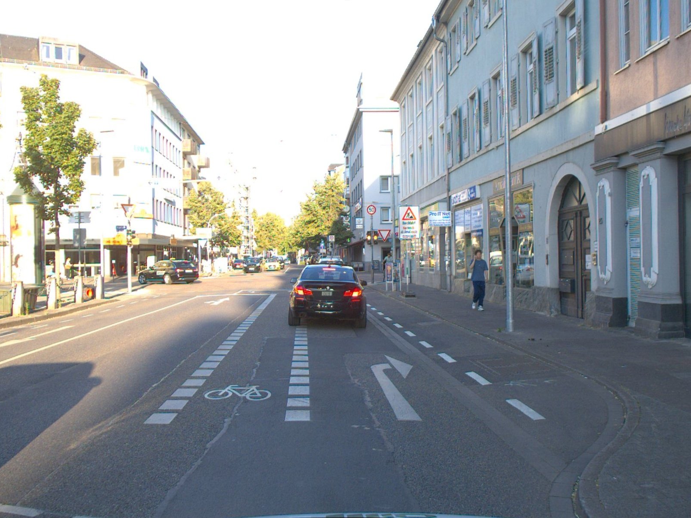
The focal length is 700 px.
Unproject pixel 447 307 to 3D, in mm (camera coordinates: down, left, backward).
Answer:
(1425, -3137, -21477)

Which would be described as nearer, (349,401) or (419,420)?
(419,420)

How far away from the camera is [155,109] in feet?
213

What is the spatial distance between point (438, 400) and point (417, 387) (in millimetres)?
847

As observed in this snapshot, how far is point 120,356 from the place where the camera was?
11555 mm

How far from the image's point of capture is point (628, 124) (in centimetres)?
1307

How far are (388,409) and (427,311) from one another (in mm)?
13312

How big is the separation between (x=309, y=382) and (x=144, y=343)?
5.29 m

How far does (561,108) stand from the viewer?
16643mm

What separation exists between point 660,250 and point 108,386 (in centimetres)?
928

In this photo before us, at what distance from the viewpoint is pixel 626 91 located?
13357 mm

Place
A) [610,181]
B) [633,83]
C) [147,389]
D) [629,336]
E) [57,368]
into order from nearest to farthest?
[147,389] < [57,368] < [629,336] < [633,83] < [610,181]

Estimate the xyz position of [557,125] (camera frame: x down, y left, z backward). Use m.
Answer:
(-3.10, -5.16, -16.93)

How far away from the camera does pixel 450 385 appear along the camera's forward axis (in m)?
9.07

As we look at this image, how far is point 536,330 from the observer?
1406 cm

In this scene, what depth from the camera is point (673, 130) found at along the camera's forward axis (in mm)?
11554

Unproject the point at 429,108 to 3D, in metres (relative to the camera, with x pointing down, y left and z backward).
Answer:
(-6.92, -4.10, -33.71)

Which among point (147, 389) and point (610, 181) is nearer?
point (147, 389)

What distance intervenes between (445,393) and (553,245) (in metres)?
10.4

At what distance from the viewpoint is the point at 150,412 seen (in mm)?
7334

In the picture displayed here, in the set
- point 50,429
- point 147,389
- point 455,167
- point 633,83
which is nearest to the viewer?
point 50,429

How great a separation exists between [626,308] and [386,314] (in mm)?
8388

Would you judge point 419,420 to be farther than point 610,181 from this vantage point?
No
